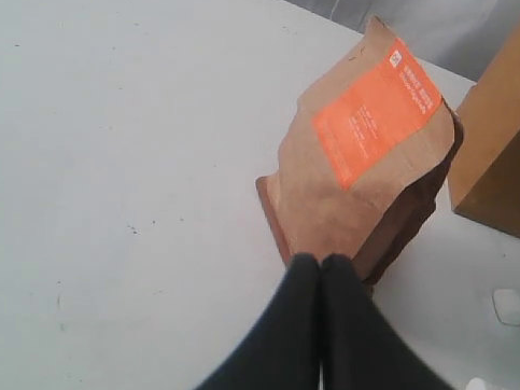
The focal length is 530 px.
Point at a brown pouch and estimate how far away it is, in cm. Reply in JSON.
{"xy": [363, 153], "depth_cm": 33.8}
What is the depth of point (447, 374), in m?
0.390
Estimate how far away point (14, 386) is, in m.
0.271
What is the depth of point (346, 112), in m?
0.361
